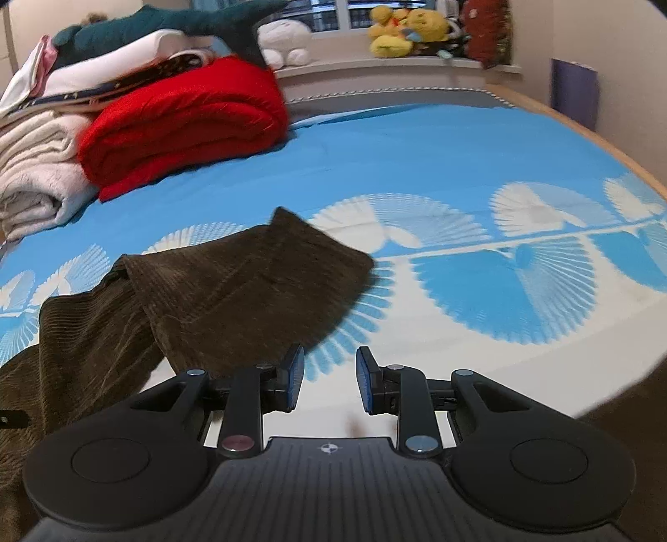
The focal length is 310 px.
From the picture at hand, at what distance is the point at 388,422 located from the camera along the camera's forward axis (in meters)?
0.235

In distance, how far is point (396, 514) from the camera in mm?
39

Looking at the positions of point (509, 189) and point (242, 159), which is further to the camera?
point (242, 159)

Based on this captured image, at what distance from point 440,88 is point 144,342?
1.253 m

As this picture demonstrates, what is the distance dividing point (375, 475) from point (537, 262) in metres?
0.385

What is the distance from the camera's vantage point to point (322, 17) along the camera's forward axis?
1.410m

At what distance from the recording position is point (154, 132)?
587mm

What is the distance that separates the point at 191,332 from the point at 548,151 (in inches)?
31.02

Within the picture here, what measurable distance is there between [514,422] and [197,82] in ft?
2.551

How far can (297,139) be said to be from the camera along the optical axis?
725mm

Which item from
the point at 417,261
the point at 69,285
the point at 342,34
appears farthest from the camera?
the point at 342,34

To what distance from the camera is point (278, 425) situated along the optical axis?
0.245 m

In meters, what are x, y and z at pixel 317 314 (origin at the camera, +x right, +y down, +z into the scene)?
(-0.012, 0.035, 0.311)

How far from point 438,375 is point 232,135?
65.7 cm

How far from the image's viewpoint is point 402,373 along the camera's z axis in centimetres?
9.2

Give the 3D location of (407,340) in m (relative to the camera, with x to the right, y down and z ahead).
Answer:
(0.074, 0.058, 0.290)

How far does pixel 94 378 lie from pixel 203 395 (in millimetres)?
324

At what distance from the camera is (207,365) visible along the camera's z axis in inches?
11.10

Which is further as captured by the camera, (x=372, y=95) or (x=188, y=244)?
(x=372, y=95)

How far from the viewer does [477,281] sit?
1.075ft

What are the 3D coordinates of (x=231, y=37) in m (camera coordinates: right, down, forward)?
(-0.268, -0.659, 0.628)

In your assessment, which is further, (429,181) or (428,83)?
(428,83)

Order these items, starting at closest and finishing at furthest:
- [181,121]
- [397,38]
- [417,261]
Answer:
[417,261] → [181,121] → [397,38]
